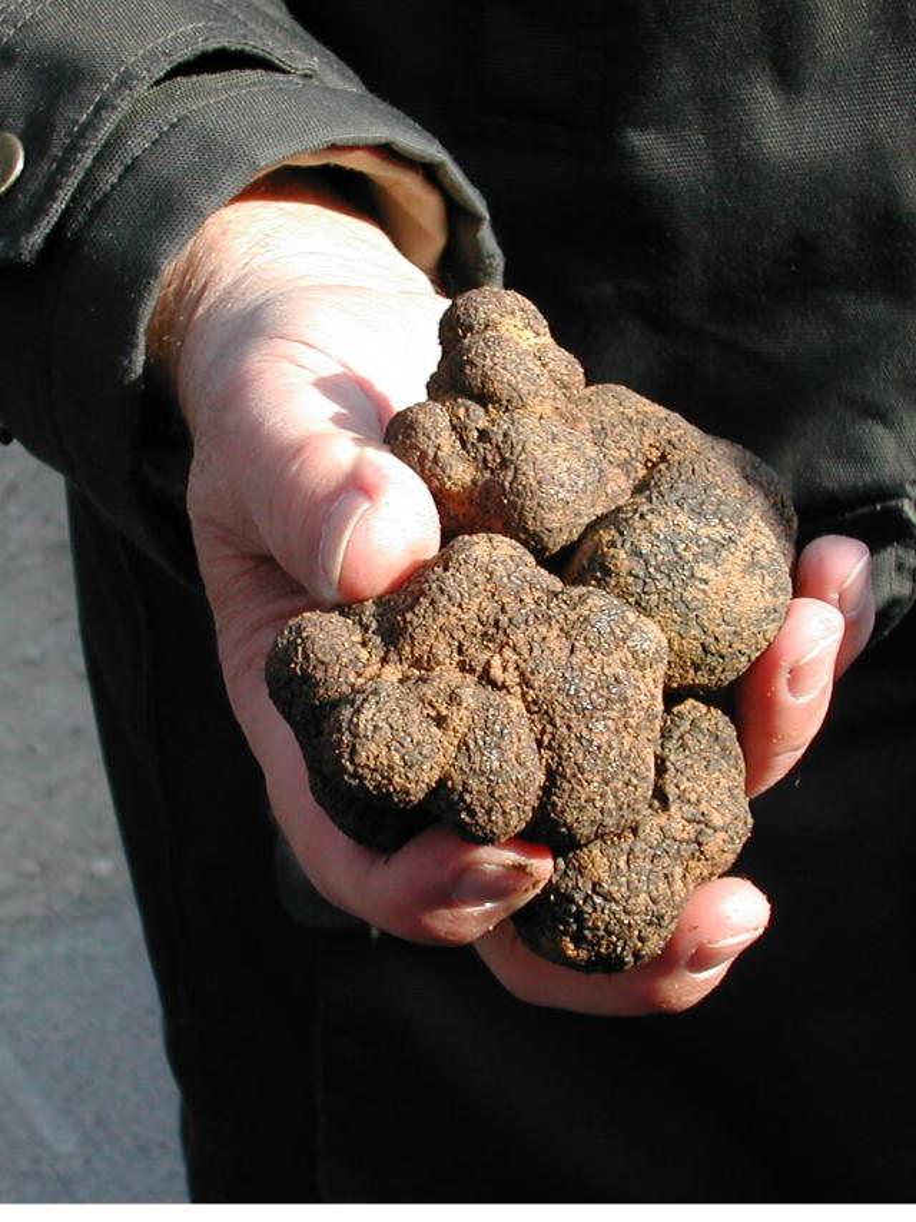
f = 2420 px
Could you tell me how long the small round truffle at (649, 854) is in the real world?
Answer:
0.055 m
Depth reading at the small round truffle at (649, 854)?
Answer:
0.463 m
